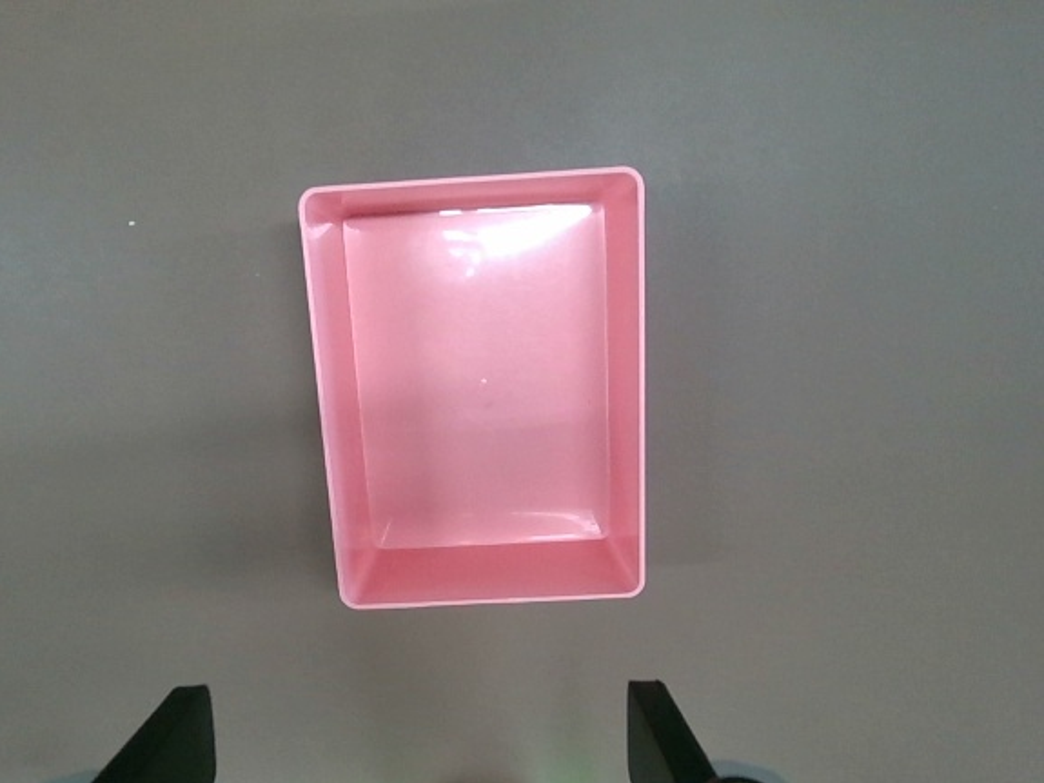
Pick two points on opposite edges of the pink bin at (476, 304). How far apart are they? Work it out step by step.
Actual span ≈ 32.3 cm
Edge pixels: (469, 179), (493, 602)
Span in the image = √((493 − 469)² + (602 − 179)²) = 424 px
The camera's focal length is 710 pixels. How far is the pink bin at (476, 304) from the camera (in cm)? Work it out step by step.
Depth = focal length × actual span ÷ span in the image = 710 × 32.3 ÷ 424 = 54.1 cm
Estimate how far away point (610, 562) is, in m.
0.602
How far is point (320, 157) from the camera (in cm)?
57.6
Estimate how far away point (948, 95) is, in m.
0.551
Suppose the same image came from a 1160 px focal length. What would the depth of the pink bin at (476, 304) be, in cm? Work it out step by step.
Depth = focal length × actual span ÷ span in the image = 1160 × 32.3 ÷ 424 = 88.4 cm
